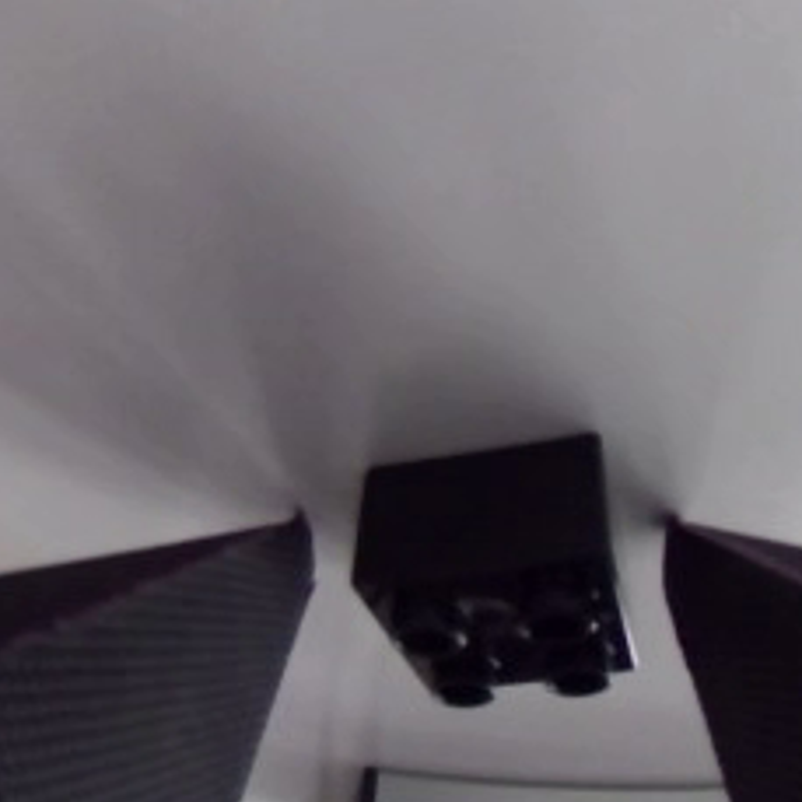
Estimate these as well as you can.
In the real world, how wide is the black duplo brick?
A) 16 mm B) 29 mm
Answer: B)
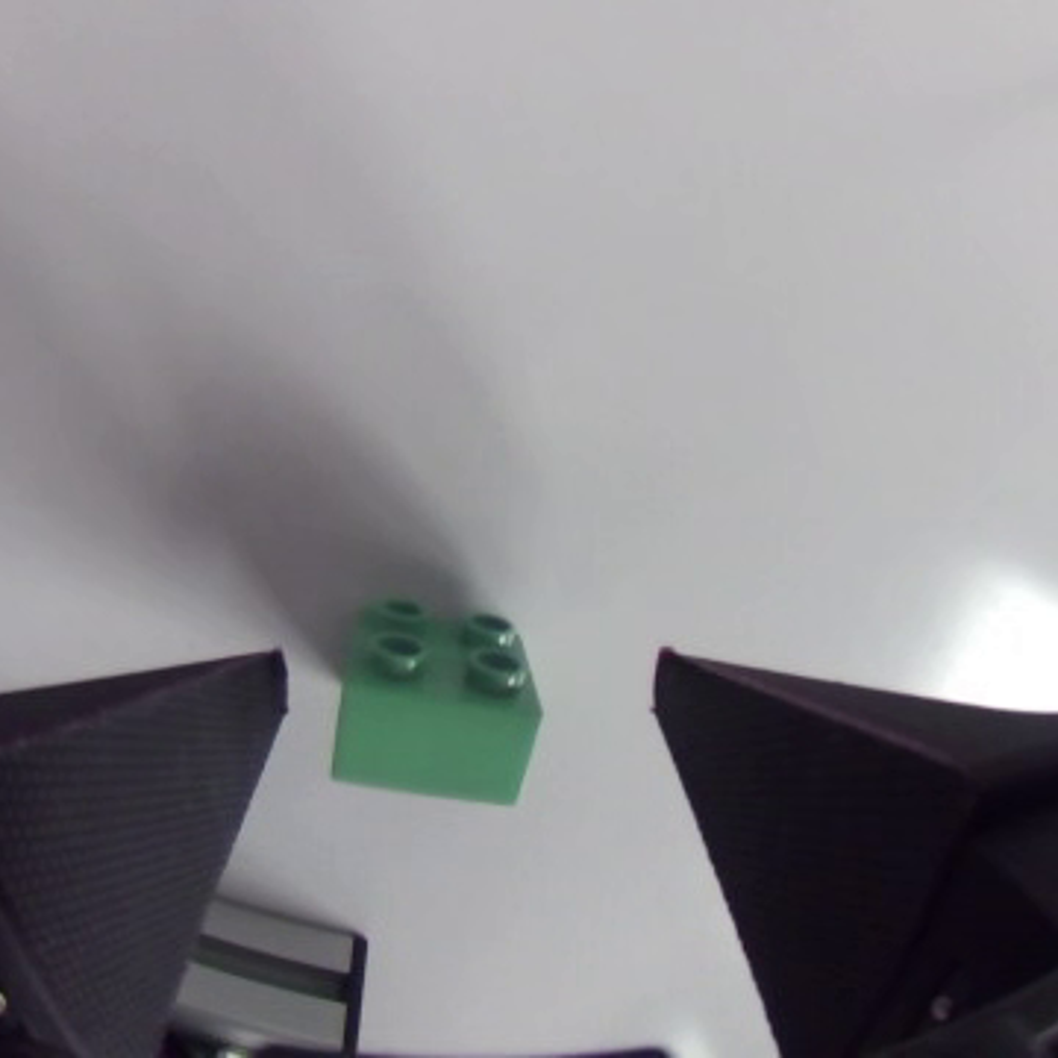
In the real world, how wide is the green duplo brick?
A) 17 mm B) 30 mm
Answer: B)
